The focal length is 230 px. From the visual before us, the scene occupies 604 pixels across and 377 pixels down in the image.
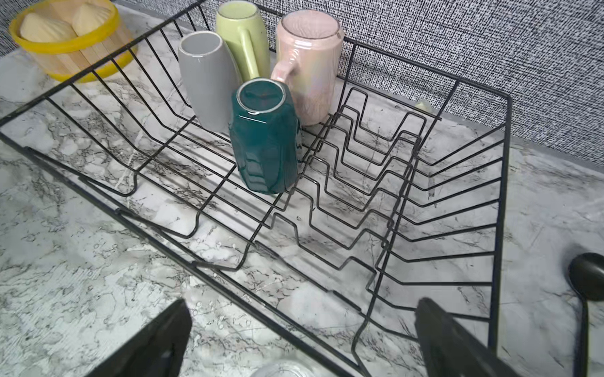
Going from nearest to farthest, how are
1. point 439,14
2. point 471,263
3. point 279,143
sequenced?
point 279,143
point 471,263
point 439,14

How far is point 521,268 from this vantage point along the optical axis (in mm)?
293

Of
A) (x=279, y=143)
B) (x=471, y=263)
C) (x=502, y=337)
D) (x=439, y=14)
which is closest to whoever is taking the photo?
(x=279, y=143)

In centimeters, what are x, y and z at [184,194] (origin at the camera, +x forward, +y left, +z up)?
(32.9, 16.9, -0.8)

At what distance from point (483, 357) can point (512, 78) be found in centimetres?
42.6

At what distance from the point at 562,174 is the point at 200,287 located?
22.13 inches

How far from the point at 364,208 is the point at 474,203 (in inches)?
6.49

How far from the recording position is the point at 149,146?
367mm

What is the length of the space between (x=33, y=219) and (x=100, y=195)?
0.260 feet

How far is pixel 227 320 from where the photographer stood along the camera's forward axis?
25.7 centimetres

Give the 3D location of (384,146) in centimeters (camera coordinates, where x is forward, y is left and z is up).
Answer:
(38.0, -13.7, 6.6)

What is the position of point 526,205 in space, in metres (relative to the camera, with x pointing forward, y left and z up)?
(0.336, -0.332, -0.023)

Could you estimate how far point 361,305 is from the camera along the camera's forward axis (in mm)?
267

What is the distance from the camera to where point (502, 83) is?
34.6 cm

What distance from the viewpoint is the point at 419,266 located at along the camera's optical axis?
0.950 ft

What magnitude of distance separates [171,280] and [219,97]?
8.70 inches

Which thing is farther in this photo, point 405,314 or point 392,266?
point 392,266

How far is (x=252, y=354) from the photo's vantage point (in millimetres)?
243

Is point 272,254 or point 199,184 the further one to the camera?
point 199,184

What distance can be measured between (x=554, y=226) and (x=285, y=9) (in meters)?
0.543

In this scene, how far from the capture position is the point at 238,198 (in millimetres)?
327

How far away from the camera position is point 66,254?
0.283 metres

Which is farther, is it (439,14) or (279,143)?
(439,14)
